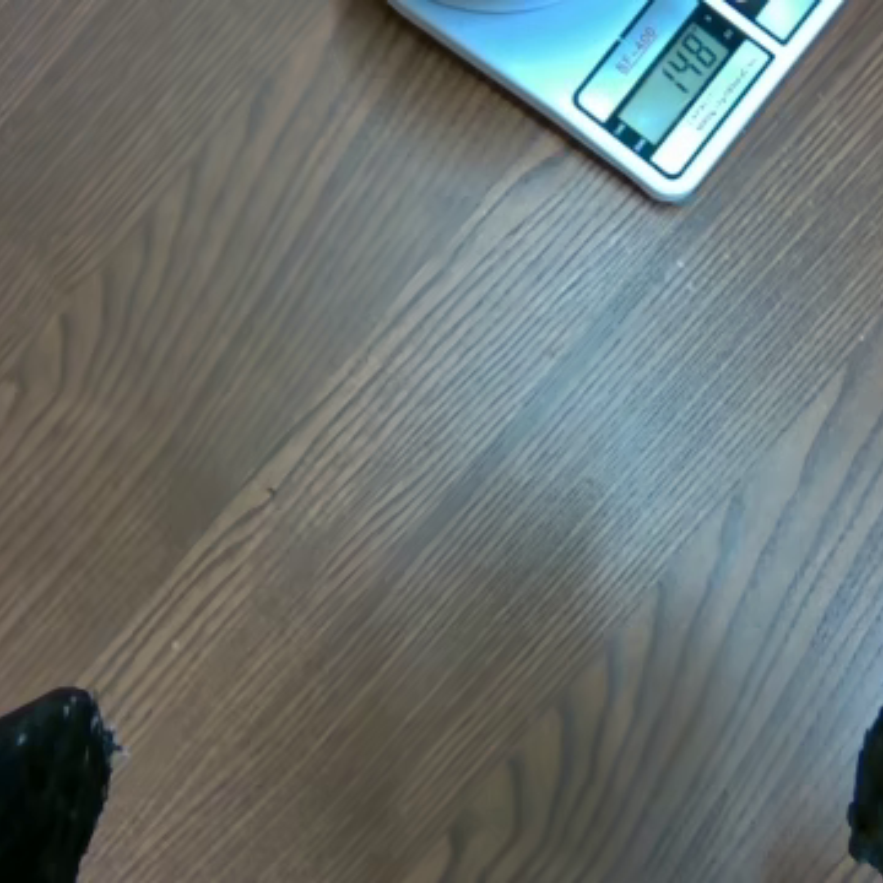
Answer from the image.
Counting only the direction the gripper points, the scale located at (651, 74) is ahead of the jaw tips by 29.2 cm.
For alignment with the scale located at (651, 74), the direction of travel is right.
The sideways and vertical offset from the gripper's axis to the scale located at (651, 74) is 6.8 cm right and 6.5 cm up.
